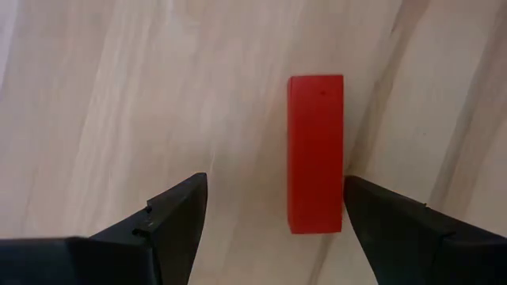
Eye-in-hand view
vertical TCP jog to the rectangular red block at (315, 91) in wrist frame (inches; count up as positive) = 1.5
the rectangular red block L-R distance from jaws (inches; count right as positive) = 0.7
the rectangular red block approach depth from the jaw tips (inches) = 0.9
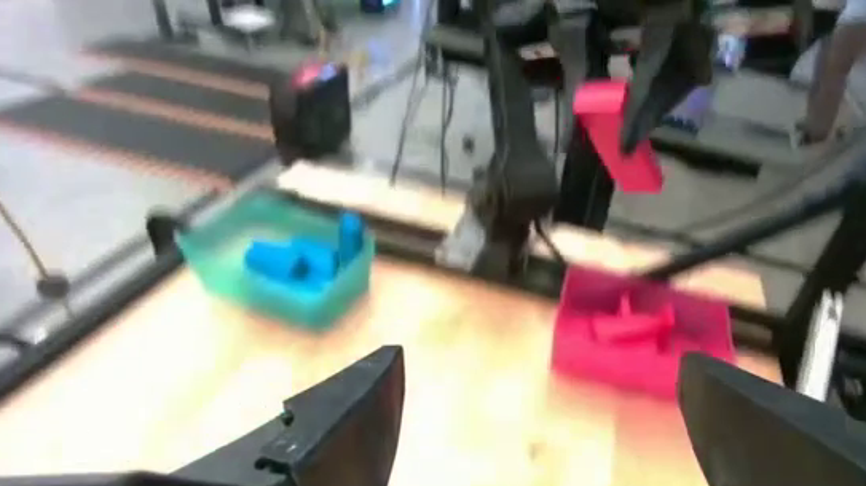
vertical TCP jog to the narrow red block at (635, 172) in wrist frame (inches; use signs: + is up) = 0.8
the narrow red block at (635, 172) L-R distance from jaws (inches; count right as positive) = 2.5
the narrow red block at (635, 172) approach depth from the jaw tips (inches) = 7.7
